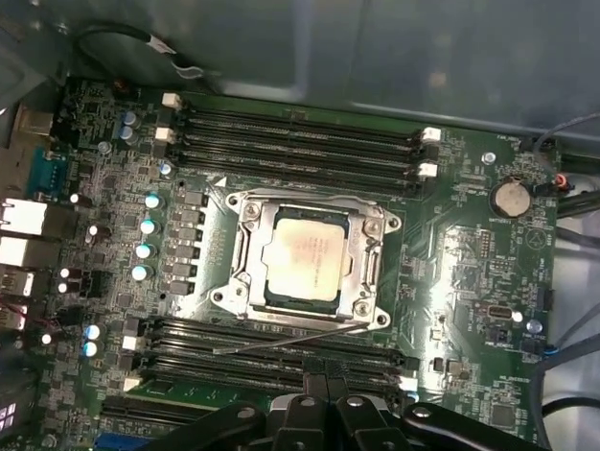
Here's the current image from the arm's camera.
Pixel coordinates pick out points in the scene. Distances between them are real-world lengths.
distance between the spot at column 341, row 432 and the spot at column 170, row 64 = 20 cm.
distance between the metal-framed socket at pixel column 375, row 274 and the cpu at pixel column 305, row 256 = 4 cm.
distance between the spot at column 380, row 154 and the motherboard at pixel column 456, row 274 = 8 cm.
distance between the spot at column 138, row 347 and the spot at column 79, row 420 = 6 cm.
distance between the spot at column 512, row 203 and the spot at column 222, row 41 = 18 cm.
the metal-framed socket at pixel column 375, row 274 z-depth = 22 cm.
